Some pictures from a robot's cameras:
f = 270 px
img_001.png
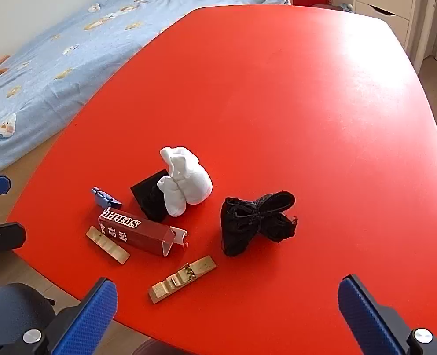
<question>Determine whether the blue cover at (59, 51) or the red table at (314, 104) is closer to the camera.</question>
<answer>The red table is the nearer one.</answer>
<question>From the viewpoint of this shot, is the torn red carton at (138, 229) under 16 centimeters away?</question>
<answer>nope</answer>
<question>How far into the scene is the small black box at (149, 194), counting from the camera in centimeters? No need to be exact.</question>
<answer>It's roughly 24 centimeters from the lens.</answer>
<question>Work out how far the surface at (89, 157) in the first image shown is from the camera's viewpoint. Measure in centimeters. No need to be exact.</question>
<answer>Maybe 33 centimeters.</answer>
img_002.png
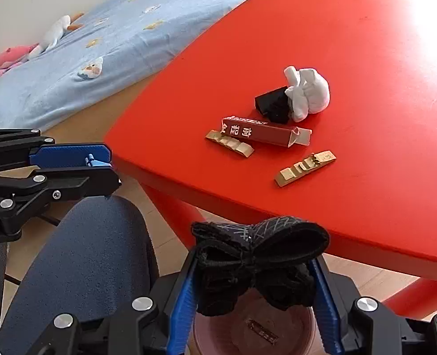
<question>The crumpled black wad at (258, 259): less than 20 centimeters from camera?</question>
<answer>yep</answer>
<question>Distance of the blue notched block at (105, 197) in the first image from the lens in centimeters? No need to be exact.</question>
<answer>The depth is 25 centimeters.</answer>
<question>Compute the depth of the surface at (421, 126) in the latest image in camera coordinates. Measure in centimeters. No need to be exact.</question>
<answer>That's 23 centimeters.</answer>
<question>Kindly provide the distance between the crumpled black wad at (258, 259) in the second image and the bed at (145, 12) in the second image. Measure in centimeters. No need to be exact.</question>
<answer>Roughly 119 centimeters.</answer>
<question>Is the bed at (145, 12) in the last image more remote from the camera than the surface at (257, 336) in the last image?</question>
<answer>yep</answer>
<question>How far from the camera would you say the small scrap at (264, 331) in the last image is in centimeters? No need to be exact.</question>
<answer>It's about 55 centimeters away.</answer>
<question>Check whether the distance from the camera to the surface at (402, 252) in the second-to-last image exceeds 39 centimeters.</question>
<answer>nope</answer>
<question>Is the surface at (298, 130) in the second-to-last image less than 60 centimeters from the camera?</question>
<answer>yep</answer>
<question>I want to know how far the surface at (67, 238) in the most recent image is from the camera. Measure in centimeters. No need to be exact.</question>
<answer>27 centimeters from the camera.</answer>
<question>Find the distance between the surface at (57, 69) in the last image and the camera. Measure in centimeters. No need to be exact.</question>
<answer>Approximately 91 centimeters.</answer>
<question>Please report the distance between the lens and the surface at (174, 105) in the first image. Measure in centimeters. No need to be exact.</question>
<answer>The camera is 36 centimeters from the surface at (174, 105) in the first image.</answer>
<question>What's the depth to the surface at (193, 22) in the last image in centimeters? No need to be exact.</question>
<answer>Depth: 70 centimeters.</answer>
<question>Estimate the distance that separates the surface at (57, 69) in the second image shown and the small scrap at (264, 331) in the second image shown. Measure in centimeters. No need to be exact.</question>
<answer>115 centimeters</answer>
